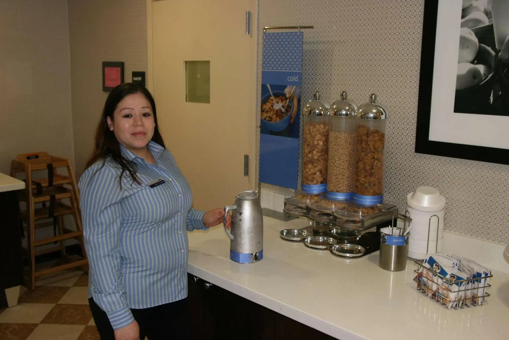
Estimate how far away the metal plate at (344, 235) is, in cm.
207.4
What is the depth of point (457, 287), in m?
1.509
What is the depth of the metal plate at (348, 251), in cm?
192.0
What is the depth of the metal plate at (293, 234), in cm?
210.2
